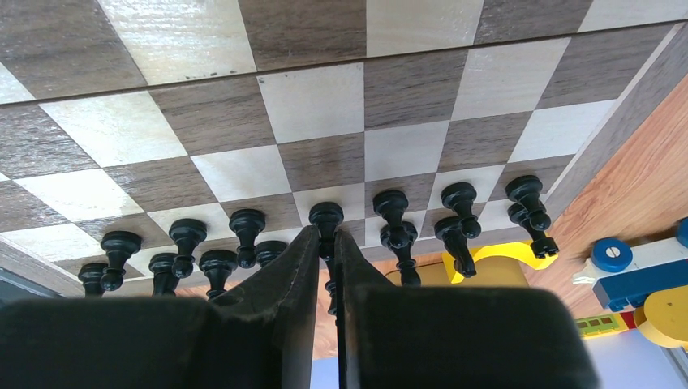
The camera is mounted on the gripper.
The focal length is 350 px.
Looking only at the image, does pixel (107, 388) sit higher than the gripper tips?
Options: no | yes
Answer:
no
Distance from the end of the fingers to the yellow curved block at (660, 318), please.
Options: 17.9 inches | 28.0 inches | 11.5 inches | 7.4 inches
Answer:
11.5 inches
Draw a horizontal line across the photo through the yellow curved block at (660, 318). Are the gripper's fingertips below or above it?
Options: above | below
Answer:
above
